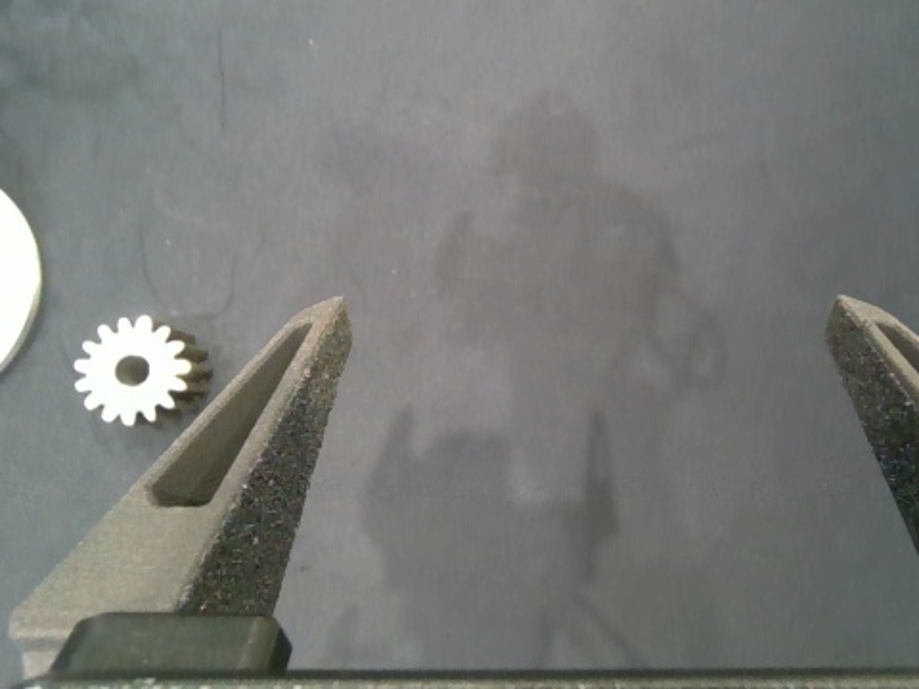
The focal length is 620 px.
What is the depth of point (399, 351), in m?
0.335
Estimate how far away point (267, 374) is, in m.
0.101
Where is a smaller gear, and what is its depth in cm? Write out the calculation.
Location: (146, 372)
Edge pixels: (134, 322), (149, 422)
Span in pixels = √((149 - 134)² + (422 - 322)²) = 101 px
True span ≈ 4.8 cm
Depth = focal length × true span / span in pixels = 620 × 4.8 / 101 = 29.5 cm
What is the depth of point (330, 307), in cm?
12.2
